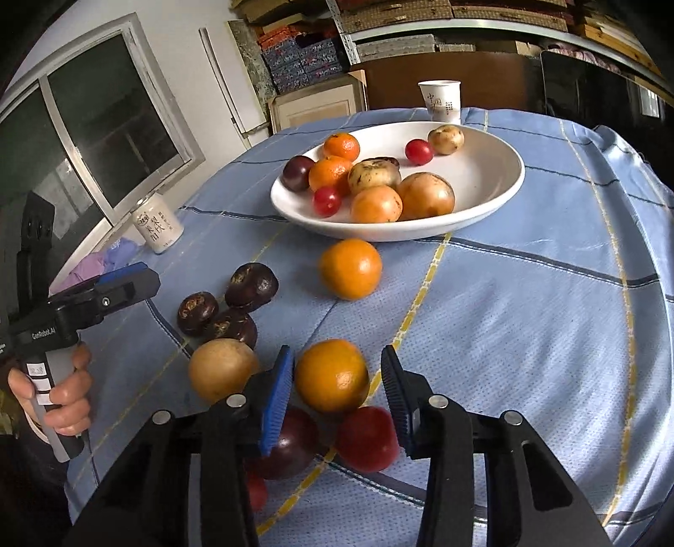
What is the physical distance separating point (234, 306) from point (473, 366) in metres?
0.166

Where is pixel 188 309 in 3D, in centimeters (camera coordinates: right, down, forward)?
(-12.4, 1.9, 18.9)

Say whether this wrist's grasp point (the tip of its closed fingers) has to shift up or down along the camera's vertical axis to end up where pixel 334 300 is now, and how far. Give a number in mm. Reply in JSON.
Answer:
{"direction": "up", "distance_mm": 28}

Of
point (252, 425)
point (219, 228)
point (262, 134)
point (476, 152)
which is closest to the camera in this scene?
point (252, 425)

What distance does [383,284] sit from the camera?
0.172 meters

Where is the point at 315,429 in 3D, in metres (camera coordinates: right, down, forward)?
(-0.011, 0.067, 0.108)

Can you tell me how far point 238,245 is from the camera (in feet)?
0.877

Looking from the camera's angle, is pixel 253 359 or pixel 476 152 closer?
pixel 253 359

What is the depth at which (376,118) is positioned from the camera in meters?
0.466

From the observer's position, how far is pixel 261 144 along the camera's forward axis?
576 mm

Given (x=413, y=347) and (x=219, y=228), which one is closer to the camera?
(x=413, y=347)

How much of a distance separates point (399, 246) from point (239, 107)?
1.580 meters

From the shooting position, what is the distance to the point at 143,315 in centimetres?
24.7

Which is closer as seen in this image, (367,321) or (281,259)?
(367,321)

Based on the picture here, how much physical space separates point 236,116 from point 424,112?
4.212 ft

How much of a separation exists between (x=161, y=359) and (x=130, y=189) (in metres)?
1.314

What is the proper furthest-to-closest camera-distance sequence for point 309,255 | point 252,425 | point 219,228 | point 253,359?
point 219,228
point 309,255
point 253,359
point 252,425

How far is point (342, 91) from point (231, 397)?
141.6cm

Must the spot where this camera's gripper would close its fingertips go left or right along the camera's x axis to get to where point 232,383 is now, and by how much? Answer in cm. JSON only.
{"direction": "left", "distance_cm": 5.7}

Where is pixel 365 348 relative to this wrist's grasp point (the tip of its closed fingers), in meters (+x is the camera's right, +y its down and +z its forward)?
(0.014, -0.001, 0.017)

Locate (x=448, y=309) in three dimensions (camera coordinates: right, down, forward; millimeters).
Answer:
(66, 13, 145)

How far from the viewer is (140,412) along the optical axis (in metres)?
0.152

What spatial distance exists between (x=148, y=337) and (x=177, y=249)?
161 mm

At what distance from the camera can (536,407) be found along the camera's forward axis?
91 millimetres

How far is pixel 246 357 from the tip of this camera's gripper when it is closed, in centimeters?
5.2

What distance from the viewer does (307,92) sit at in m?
1.146

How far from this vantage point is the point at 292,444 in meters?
0.094
